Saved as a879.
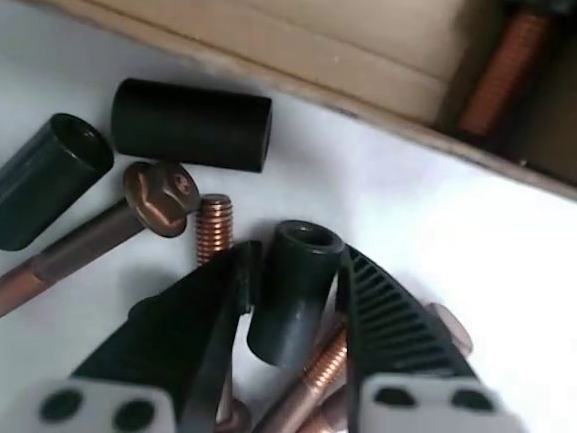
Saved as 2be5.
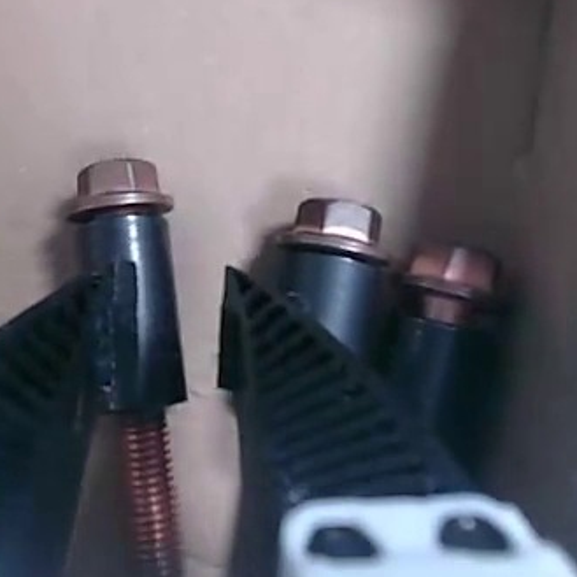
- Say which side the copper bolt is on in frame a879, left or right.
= left
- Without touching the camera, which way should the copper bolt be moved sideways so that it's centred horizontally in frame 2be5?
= left
